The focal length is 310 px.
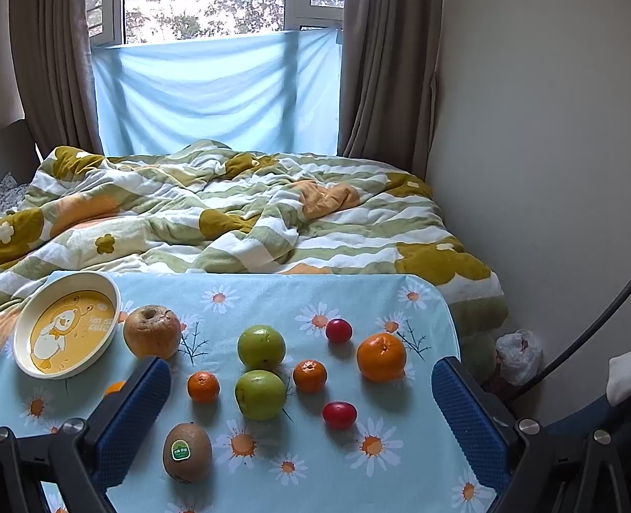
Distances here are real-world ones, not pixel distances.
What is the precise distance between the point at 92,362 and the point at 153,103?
1498 millimetres

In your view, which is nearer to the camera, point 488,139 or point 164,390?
point 164,390

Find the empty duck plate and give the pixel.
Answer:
(28, 316)

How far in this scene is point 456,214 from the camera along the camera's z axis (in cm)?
113.9

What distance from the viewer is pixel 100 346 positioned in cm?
29.9

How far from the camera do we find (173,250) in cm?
78.8

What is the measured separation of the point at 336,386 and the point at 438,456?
0.477 feet

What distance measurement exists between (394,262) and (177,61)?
140.5 centimetres

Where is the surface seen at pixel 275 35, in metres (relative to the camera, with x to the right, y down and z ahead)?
(-0.173, -1.069, 1.205)

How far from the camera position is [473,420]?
0.075 m

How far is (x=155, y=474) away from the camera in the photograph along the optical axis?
0.734ft

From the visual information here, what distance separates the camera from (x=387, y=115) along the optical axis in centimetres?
135.4

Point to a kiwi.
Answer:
(187, 452)

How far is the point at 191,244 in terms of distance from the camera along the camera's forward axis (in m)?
0.819

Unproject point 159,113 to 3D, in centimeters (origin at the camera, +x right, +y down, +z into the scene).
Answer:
(-80.7, -76.7, 135.5)

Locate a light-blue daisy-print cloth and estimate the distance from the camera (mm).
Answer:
[249,508], 214 mm

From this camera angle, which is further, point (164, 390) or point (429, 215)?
point (429, 215)

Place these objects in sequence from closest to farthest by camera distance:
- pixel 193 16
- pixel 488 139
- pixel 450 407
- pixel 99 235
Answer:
pixel 450 407
pixel 99 235
pixel 488 139
pixel 193 16

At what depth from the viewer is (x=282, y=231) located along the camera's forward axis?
2.671ft

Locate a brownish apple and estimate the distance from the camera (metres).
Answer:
(152, 332), 0.300 metres

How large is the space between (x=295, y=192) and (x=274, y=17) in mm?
1006
